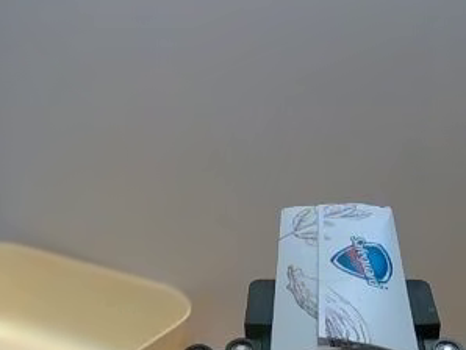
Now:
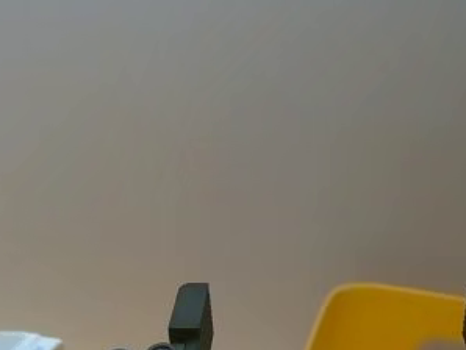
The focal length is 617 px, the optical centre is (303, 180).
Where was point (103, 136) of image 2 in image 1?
[408, 209]
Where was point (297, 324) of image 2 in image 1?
out of view
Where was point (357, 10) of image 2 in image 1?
out of view
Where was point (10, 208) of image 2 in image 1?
hidden
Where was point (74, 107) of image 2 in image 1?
[382, 178]
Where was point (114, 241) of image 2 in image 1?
hidden
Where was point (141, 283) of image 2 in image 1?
out of view
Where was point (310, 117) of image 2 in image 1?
out of view
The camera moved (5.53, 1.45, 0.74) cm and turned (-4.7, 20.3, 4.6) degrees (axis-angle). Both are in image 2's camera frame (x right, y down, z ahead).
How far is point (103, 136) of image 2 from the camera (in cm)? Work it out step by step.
In image 1: (408, 209)
Lens distortion: small
Without the rotation = (408, 209) rotated by (4.7, -20.3, -4.6) degrees = (187, 158)
Shift in x = 187 − 103 = 84 px
Pixels from centre = 187 − 303 = -116 px
Depth = (focal length × move right − pixels from centre × move ahead) ÷ shift = (617 × 5.53 − (-116) × 0.74) ÷ 84 = (3412.01 − (-85.84)) ÷ 84 = 3497.85 ÷ 84 = 41.6 cm
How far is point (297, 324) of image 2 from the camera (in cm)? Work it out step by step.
In image 1: out of view, so can't triangulate
Depth ≈ 43.8 cm
